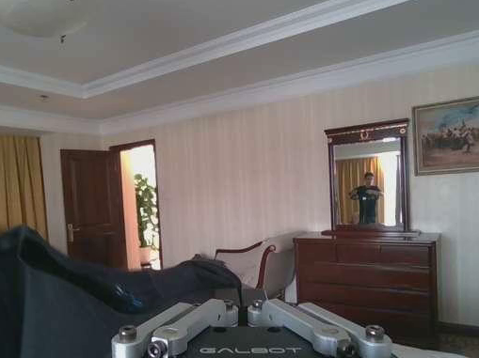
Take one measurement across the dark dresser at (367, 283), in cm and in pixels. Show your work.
Physical size ~ 110.4 cm
Edge pixels: (296, 275), (436, 292)
Apparent size = sqrt((436 - 296)**2 + (292 - 275)**2) = 141 px
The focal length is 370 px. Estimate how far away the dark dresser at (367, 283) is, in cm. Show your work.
Distance = focal length * physical size / apparent size = 370 * 110.4 / 141 = 289.7 cm
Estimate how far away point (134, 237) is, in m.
5.67
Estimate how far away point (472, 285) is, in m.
2.99
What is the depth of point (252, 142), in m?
4.03
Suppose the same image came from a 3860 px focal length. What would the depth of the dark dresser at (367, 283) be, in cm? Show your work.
Distance = focal length * physical size / apparent size = 3860 * 110.4 / 141 = 3022.3 cm
